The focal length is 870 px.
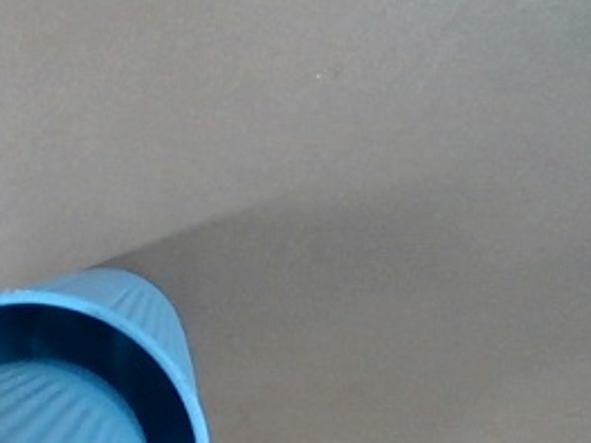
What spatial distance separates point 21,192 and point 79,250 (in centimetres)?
2.8

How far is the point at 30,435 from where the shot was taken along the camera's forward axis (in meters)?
0.150

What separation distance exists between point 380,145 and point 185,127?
0.065m

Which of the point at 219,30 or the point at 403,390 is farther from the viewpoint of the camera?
the point at 403,390

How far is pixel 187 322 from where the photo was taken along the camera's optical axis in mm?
299

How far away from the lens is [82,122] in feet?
0.944

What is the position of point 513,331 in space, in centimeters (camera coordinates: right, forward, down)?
(7.4, 30.6, 3.8)

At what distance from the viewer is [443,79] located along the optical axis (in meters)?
0.293

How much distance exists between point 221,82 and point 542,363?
0.146m

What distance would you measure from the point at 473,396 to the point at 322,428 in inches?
2.10

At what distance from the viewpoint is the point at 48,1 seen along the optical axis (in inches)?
11.09

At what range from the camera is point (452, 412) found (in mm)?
309

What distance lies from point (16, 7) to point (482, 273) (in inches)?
7.04

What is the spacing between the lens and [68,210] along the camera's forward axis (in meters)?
0.291

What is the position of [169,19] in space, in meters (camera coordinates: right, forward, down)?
(-0.042, 0.285, -0.066)

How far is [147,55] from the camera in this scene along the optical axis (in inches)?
11.27

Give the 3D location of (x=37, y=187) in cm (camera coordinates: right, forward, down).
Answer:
(-8.8, 28.9, -1.2)

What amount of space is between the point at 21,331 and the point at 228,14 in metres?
0.127

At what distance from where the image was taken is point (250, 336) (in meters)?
0.301

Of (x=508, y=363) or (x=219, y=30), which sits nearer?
(x=219, y=30)
